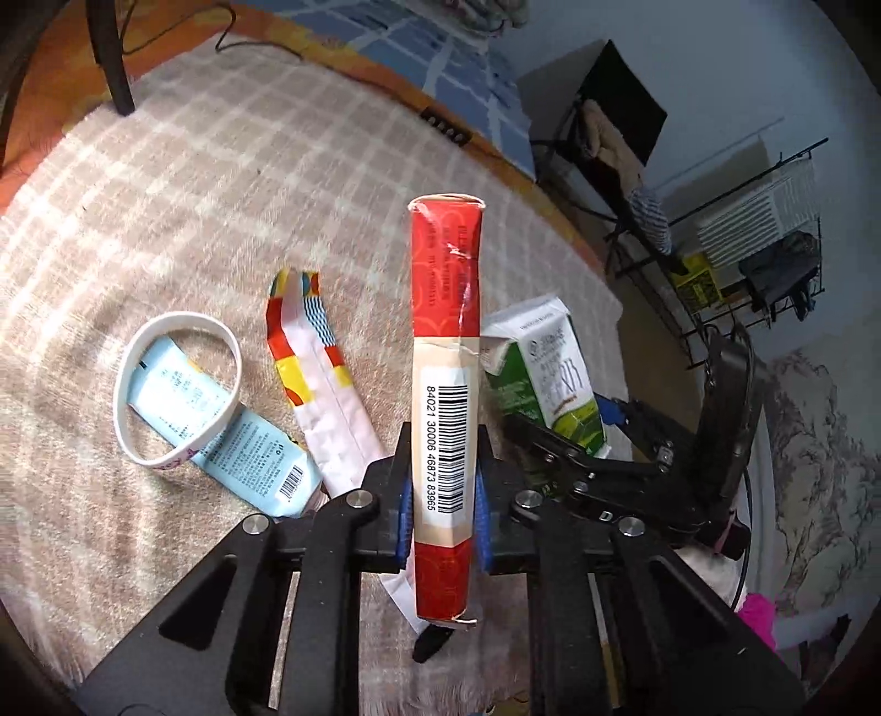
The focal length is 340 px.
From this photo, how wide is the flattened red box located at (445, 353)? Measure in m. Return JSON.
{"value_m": 0.016}
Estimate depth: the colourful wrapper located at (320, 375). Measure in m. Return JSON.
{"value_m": 0.152}
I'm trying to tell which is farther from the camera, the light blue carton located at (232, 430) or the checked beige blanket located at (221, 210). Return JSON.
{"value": "checked beige blanket"}
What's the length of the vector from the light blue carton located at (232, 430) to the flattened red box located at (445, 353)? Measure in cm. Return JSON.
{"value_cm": 10.0}
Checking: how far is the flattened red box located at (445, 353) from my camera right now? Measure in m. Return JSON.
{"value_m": 0.077}
